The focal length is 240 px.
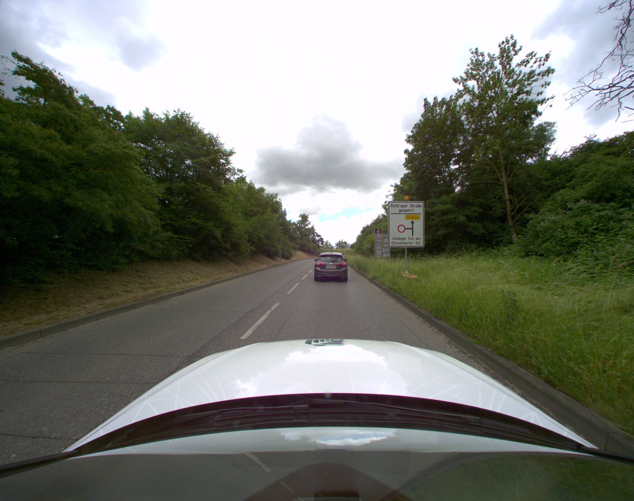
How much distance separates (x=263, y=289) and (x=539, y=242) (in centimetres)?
1253

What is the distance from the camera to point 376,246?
21.0 meters

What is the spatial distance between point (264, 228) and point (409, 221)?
16.1 m

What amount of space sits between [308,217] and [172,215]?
5781 centimetres

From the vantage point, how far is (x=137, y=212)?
8.36 m

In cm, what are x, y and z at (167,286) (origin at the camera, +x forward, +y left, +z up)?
(948, 614, -146)

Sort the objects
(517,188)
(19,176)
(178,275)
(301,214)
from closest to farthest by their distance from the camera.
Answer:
(19,176) → (178,275) → (517,188) → (301,214)

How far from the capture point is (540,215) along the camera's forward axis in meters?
12.1

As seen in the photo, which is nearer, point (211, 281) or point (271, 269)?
point (211, 281)

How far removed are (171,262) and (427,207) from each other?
58.5 ft

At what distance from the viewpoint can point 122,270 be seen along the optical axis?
29.9ft

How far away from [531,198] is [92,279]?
2385cm

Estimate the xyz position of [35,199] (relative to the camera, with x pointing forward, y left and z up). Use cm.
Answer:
(475, 573, 99)

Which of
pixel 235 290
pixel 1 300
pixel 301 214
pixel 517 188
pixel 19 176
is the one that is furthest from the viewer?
pixel 301 214

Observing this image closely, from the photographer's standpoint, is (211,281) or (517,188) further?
(517,188)

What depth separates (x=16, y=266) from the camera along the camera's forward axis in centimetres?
595

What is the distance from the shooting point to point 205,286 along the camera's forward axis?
9.89 m

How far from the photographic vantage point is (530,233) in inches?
495

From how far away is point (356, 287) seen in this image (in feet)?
33.9

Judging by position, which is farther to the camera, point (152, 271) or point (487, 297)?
point (152, 271)

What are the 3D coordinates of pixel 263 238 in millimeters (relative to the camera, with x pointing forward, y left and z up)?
(21867, 5314, 950)

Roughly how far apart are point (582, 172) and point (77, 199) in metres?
19.2

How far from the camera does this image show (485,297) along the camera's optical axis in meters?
4.57
